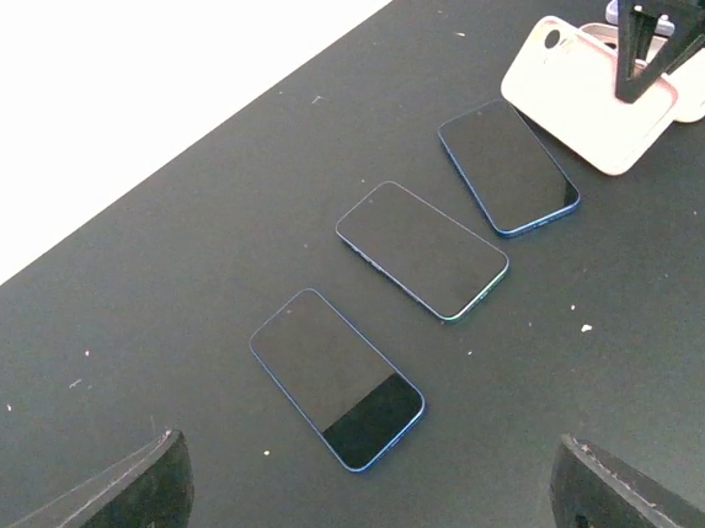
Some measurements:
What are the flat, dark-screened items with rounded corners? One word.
Smartphones
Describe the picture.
Three smartphones lie face up in a diagonal row on a dark, speckled surface, with pale pink cases and a black object at the upper right and gripper fingers at the bottom corners.
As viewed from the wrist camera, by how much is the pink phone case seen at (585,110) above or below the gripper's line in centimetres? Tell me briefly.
Roughly 4.1 centimetres up.
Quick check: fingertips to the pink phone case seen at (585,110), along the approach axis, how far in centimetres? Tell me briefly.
Estimated 35.8 centimetres.
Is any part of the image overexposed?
Yes, the upper left area is blown out to pure white.
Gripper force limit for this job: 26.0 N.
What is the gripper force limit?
The gripper force limit is 26.0 N.
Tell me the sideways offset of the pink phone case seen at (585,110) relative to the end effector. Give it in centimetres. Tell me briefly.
Maybe 17.5 centimetres right.
